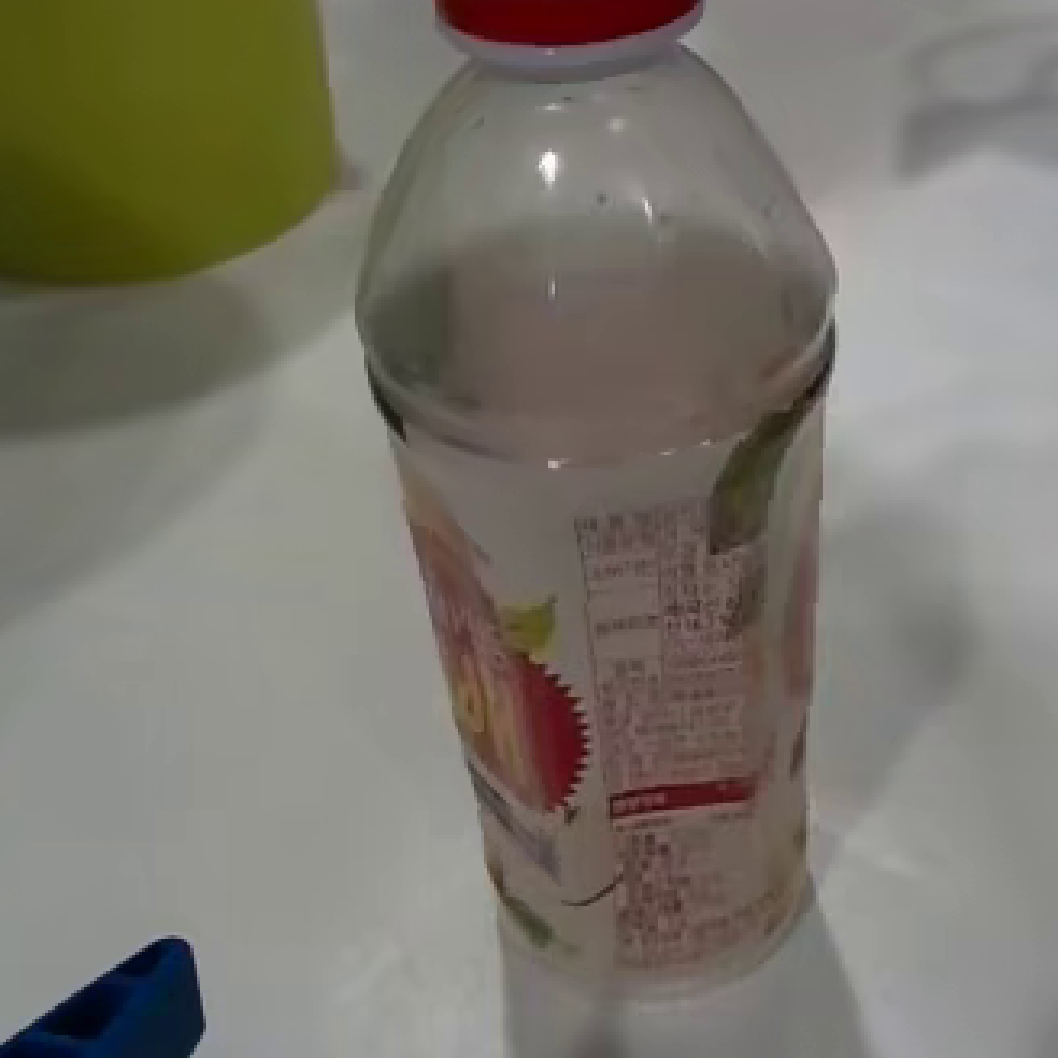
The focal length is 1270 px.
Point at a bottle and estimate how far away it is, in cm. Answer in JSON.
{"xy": [595, 349], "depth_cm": 15.7}
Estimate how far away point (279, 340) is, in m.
0.444
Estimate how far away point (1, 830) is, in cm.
29.7
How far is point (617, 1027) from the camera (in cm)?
25.7
